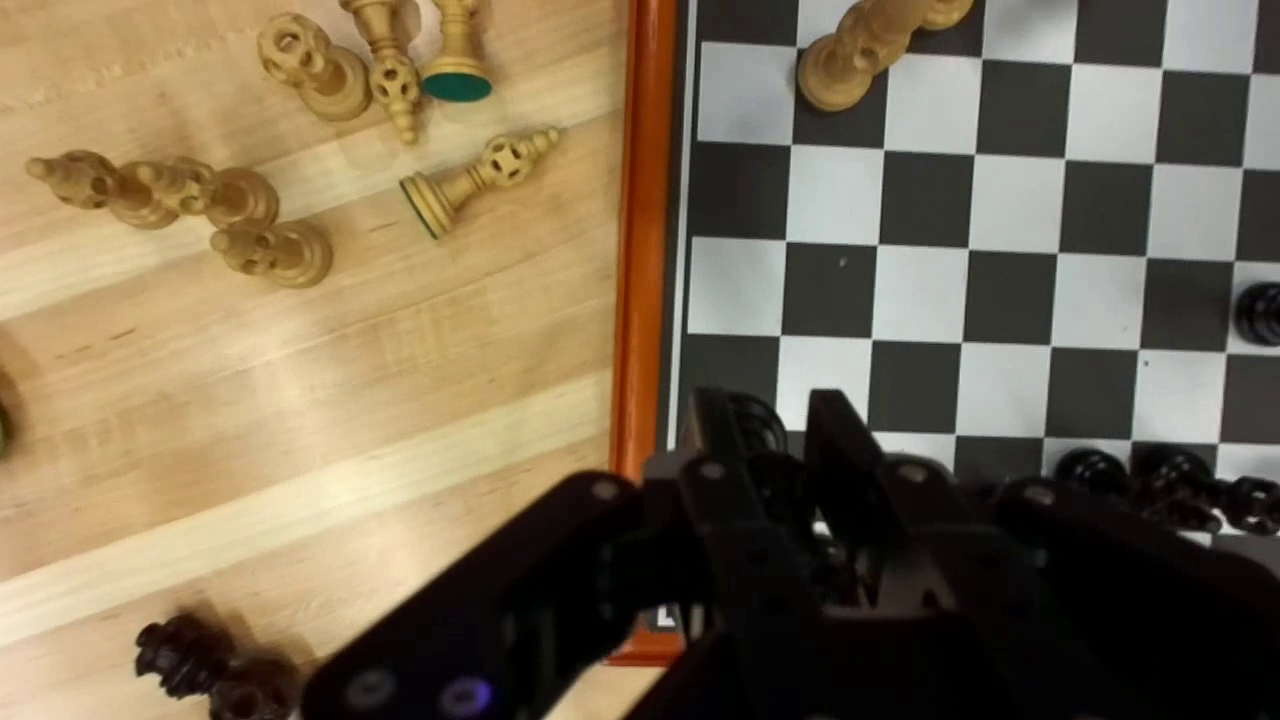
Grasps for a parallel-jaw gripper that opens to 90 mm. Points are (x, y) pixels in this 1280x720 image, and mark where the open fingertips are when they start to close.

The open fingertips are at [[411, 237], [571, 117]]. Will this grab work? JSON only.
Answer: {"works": true}

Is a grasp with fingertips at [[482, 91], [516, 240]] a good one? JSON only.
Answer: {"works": false, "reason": "blocked"}

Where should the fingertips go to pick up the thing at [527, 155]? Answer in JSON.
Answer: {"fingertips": [[443, 150], [538, 205]]}

